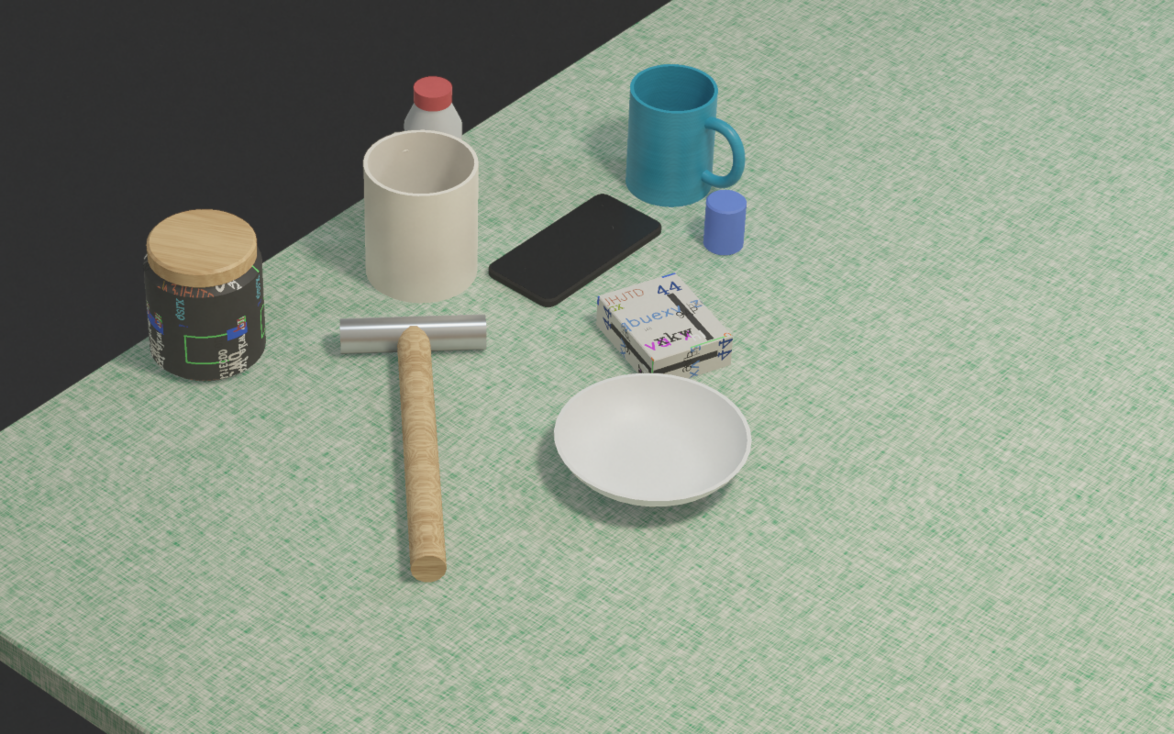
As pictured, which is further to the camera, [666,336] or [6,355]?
[6,355]

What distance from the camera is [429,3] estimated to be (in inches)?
155.61

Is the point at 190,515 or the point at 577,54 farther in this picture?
the point at 577,54

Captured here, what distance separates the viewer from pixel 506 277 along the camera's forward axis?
2325 mm

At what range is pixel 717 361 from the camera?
2.252m

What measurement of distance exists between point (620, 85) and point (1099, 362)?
0.514 m

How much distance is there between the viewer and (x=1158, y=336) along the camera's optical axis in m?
2.306

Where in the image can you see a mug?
(421, 216)

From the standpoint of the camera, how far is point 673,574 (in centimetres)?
207.9

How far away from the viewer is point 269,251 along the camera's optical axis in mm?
3517

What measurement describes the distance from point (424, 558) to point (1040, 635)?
426 mm

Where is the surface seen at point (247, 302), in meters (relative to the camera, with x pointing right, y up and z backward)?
(-0.250, 0.048, -2.195)

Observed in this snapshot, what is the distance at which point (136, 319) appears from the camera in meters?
3.409

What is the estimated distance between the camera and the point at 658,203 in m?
2.417

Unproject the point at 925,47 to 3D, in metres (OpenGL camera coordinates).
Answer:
(0.297, 0.280, -2.616)

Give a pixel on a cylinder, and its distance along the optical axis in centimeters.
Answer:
(725, 222), 234.8 centimeters

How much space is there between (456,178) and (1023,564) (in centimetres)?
54.9

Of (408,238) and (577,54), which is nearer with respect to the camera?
(408,238)

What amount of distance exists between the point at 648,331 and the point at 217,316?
32.2 centimetres
